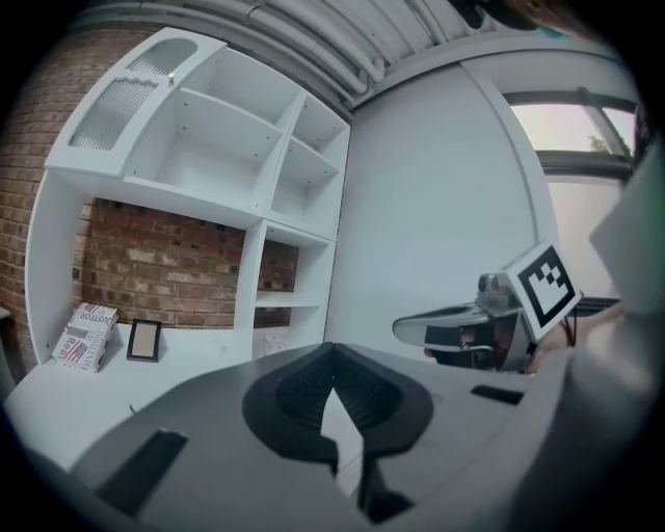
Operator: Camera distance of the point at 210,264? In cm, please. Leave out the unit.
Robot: 57.5
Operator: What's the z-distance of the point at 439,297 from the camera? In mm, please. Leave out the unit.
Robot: 644
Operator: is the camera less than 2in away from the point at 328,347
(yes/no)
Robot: No.
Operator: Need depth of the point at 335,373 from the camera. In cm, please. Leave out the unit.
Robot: 9.8
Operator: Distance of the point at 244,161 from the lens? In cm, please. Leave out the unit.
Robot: 57.1
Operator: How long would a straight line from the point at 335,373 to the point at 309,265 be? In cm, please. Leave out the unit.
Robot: 61.7
